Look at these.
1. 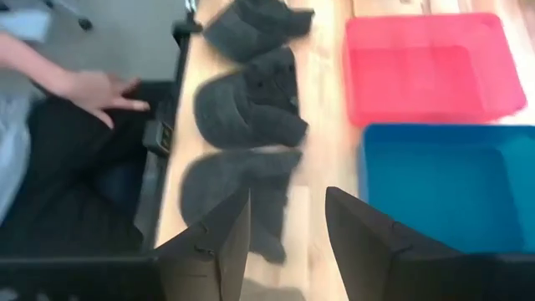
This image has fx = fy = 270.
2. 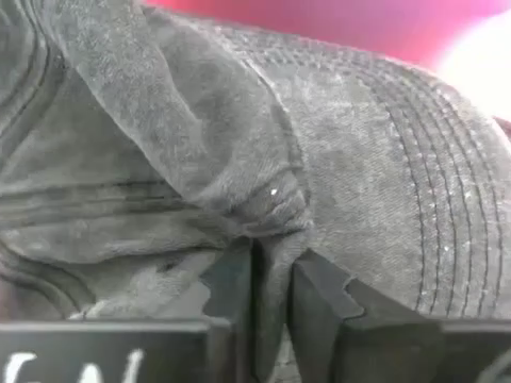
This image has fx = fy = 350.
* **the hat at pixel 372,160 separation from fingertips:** 43 millimeters
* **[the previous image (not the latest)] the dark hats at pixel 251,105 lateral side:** left
